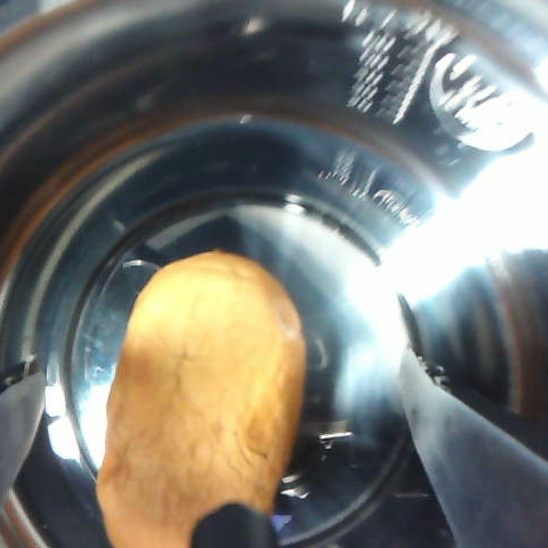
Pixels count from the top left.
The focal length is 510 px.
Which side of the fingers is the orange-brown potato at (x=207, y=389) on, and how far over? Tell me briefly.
Approximately 5 mm to the left.
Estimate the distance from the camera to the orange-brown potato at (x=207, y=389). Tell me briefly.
Approximately 128 mm.
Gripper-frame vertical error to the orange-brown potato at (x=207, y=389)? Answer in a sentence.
It's 1 mm down.
